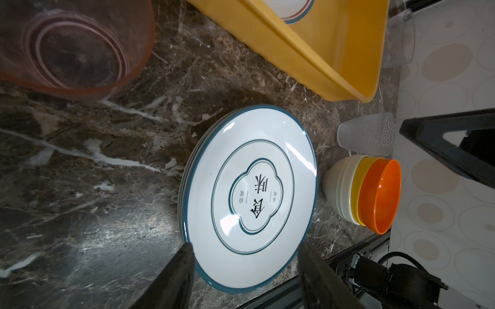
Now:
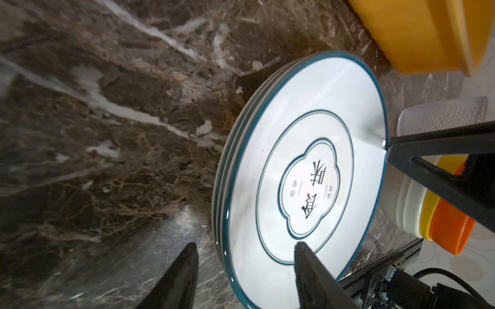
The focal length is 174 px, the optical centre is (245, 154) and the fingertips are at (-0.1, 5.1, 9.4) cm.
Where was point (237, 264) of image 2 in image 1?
[200, 257]
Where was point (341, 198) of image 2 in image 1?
[286, 200]
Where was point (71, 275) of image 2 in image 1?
[85, 271]
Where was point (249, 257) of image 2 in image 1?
[211, 252]
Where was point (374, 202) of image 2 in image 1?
[313, 200]
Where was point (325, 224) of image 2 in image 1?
[275, 220]
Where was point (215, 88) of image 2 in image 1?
[176, 136]
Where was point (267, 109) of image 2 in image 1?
[208, 147]
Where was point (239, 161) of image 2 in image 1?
[189, 184]
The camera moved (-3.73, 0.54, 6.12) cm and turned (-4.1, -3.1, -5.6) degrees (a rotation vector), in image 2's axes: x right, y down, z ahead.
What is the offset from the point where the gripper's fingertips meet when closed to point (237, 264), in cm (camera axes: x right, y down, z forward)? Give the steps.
In image 1: (200, 257)
Lens distortion: small
Corrected for the turn = (200, 257) rotated by (4.1, 3.1, 5.6) degrees = (203, 236)
Shift in x = 203 - 237 = -34 px
Pixels from centre = 203 - 245 = -42 px
Depth = (focal length * move right - pixels from centre * move ahead) / shift = (174 * (-3.73) - (-42) * 6.12) / (-34) = (-649.02 - (-257.04)) / (-34) = -391.98 / (-34) = 11.5 cm
Right of the camera: about -0.5 cm
Down from the camera: about 6.8 cm
Offset = (right, down, depth) - fingertips = (-0.5, 6.8, 11.5) - (-0.1, 5.1, 9.4) = (-0.4, 1.7, 2.1) cm
Between the fingers? no
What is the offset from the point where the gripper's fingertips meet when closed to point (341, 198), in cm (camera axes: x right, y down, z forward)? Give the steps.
In image 1: (286, 200)
Lens distortion: small
Corrected for the turn = (286, 200) rotated by (4.1, 3.1, 5.6) degrees = (291, 192)
Shift in x = 291 - 341 = -50 px
Pixels from centre = 291 - 245 = 46 px
Depth = (focal length * move right - pixels from centre * move ahead) / shift = (174 * (-3.73) - 46 * 6.12) / (-50) = (-649.02 - 281.52) / (-50) = -930.54 / (-50) = 18.6 cm
Right of the camera: about 10.3 cm
Down from the camera: about 4.4 cm
Offset = (right, down, depth) - fingertips = (10.3, 4.4, 18.6) - (-0.1, 5.1, 9.4) = (10.4, -0.7, 9.2) cm
Between the fingers? no
